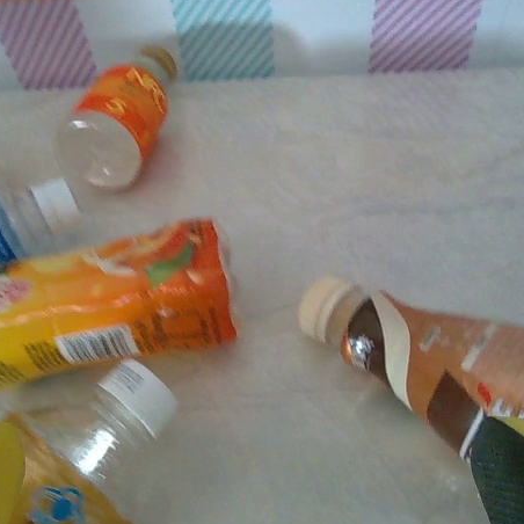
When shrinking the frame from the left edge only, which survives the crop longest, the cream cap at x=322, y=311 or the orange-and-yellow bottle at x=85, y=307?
The cream cap
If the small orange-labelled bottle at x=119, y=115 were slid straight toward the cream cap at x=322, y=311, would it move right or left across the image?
Right
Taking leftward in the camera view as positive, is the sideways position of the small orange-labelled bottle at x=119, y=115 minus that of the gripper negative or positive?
Positive
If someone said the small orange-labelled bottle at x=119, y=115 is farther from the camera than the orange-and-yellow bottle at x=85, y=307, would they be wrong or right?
Right
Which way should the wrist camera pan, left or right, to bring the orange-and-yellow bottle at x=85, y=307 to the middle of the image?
Left
